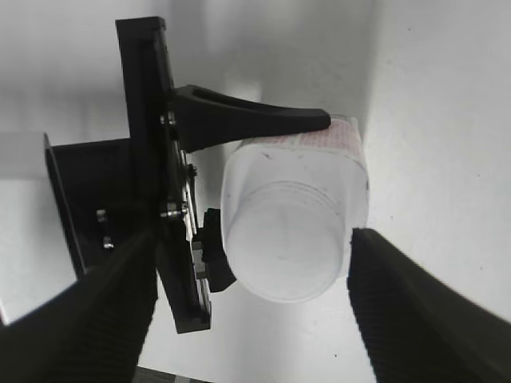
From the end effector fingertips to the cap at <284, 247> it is 1 cm.
